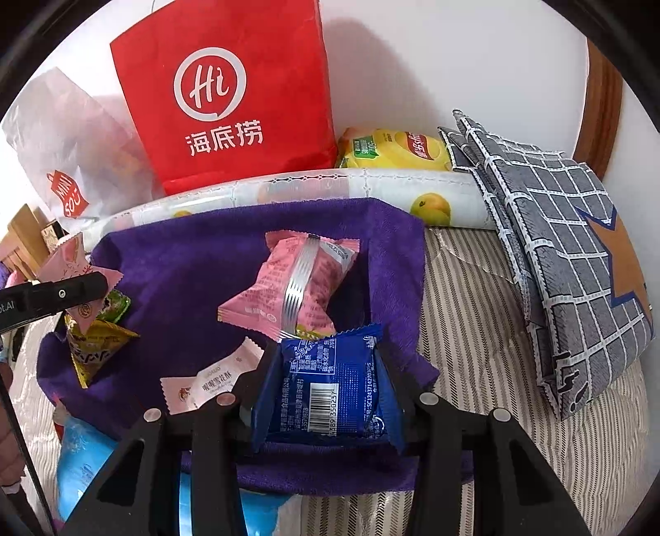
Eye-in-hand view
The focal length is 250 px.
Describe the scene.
Several snack packets lie on a purple cloth on top of striped, quilted bedding, with black gripper jaws around a blue packet in front. Behind them are a rolled printed sheet, a red paper bag, a white plastic bag and a yellow packet. A folded grey checked fabric with a star on it leans at the right.

How far back from the lens is the point at (465, 362)?
Approx. 6.0in

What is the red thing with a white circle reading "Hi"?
A paper bag

The small pink-white packet located at (210, 379) is less than 2.1in from camera, true? (yes/no)
No

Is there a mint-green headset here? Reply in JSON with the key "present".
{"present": false}

I'm checking: the rolled printed sheet located at (309, 189) further than 3.6in from the camera? (yes/no)
Yes

